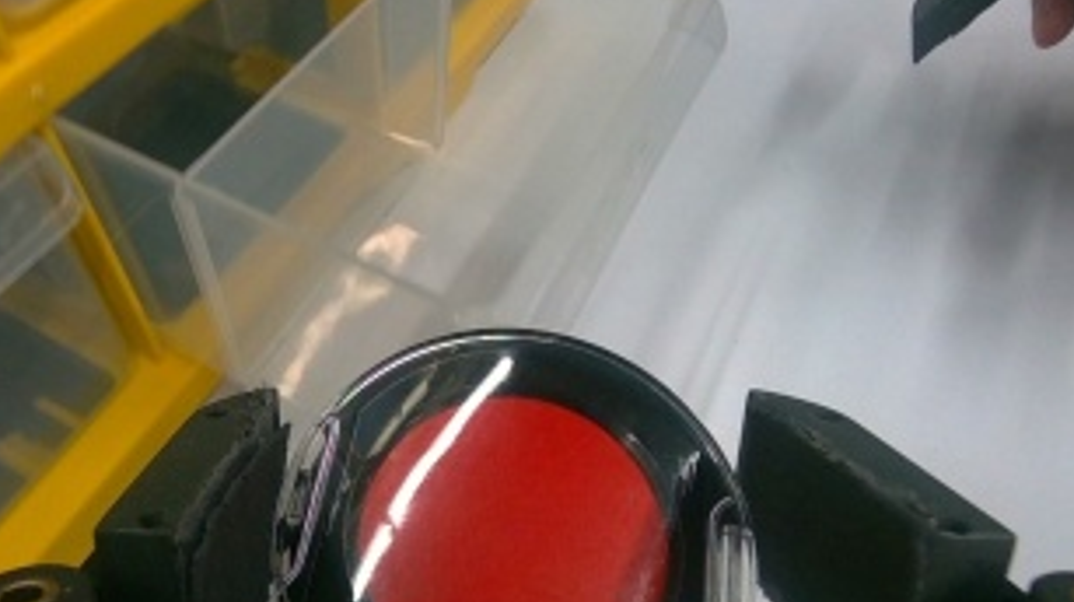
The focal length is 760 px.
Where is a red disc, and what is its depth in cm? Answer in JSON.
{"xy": [512, 554], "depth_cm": 8.4}
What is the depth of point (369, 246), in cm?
28.6
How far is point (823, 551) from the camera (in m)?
0.08
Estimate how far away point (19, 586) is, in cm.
6.5
